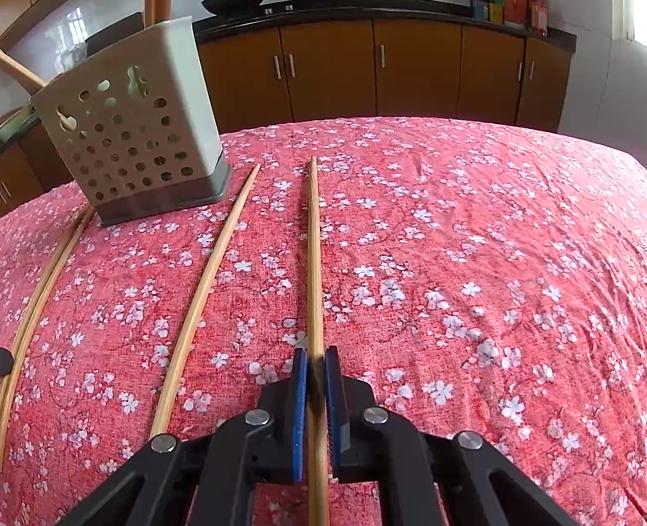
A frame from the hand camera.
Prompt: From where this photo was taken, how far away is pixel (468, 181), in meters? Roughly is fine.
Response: 0.22 meters

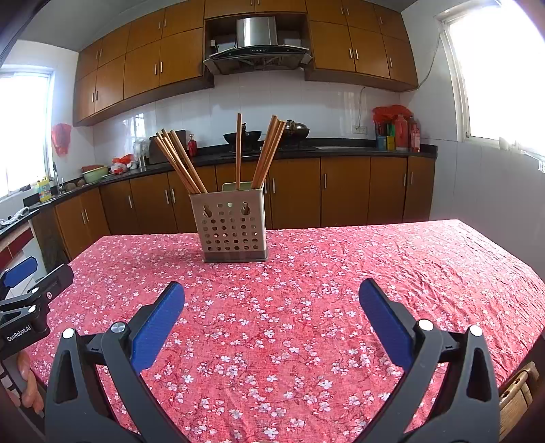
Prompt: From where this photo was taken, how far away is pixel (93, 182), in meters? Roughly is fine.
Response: 1.42 meters

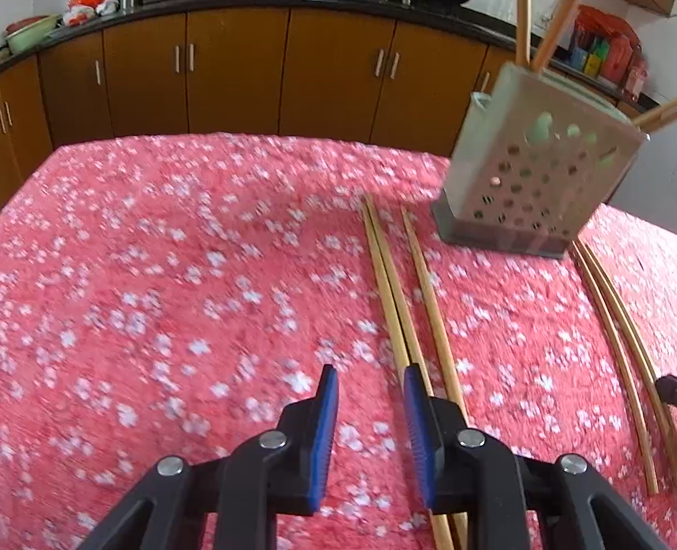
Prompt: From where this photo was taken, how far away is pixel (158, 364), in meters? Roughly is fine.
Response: 0.16 meters

